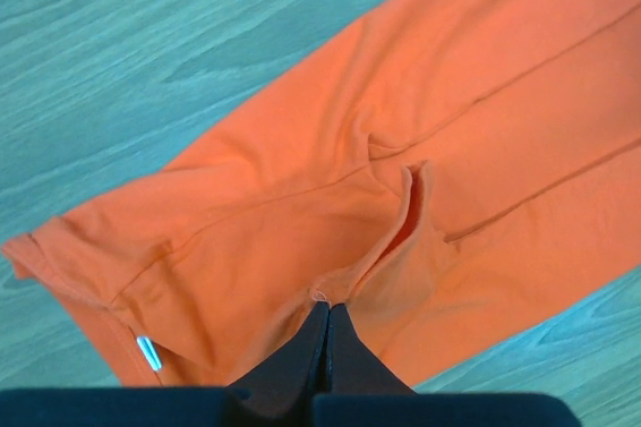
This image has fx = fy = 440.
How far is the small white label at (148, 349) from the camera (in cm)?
30.8
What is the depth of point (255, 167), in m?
0.301
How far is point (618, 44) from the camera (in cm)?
31.3
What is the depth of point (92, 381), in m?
0.316
